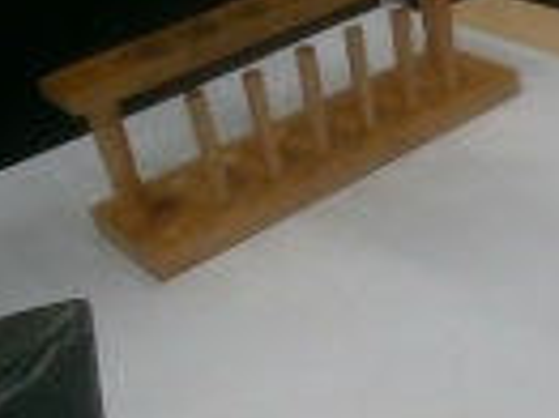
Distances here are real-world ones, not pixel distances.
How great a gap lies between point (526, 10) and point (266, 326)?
0.405 metres

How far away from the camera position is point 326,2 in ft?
1.560

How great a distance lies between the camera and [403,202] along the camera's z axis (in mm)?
459

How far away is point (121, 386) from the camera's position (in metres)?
0.384

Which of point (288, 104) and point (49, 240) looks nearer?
point (49, 240)

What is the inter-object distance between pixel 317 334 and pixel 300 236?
2.99 inches

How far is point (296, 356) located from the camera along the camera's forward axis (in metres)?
0.377

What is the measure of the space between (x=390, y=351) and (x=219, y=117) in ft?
0.804

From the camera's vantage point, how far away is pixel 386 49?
2.032ft

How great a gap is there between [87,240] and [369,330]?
0.562 ft

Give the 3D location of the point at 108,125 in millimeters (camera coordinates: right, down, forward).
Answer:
(-75, -37, 449)

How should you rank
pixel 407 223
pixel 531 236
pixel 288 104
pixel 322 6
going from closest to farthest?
pixel 531 236 → pixel 407 223 → pixel 322 6 → pixel 288 104

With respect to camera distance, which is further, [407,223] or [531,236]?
[407,223]

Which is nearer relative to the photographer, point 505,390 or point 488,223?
point 505,390

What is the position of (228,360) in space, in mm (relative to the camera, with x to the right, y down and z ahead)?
(-19, 62, 383)

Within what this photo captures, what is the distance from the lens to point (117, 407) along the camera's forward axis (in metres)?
0.374

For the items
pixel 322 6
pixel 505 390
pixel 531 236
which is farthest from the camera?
pixel 322 6

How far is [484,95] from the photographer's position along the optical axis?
51.7cm

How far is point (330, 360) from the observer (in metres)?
0.369

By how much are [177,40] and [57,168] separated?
141 mm

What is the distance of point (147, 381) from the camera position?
384mm

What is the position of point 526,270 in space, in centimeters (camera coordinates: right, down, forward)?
(10.7, 2.6, 39.2)

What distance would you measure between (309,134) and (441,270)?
0.424 ft
